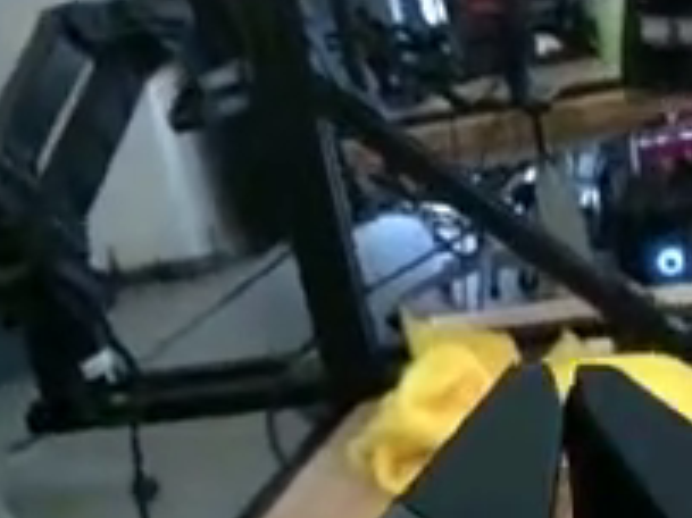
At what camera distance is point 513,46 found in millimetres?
2599

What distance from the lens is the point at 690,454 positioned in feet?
0.27

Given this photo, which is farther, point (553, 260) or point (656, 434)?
point (553, 260)

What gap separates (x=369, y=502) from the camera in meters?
0.64

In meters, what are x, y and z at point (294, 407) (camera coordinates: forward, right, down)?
(0.821, -0.035, 0.107)

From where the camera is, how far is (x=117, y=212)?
460.8 cm

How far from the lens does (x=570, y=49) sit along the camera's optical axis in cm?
268.2

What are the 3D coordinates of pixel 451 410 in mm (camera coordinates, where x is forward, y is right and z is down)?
(623, 60, 85)

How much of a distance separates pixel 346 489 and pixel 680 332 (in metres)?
0.24

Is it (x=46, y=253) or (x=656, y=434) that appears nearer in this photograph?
(x=656, y=434)

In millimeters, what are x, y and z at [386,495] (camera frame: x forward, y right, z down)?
(637, 25, 134)

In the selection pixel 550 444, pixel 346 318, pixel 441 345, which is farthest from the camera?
pixel 346 318

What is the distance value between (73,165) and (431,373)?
37.2 cm

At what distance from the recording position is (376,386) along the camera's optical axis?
797mm

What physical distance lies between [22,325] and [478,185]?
375 millimetres

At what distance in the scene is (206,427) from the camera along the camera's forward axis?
839mm

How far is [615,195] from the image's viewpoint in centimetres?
245.4

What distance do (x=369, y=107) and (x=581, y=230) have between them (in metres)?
1.55

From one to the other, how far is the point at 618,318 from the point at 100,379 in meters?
0.41

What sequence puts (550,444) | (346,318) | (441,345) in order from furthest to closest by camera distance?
(346,318), (441,345), (550,444)

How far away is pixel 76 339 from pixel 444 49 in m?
2.10

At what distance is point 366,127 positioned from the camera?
0.74m
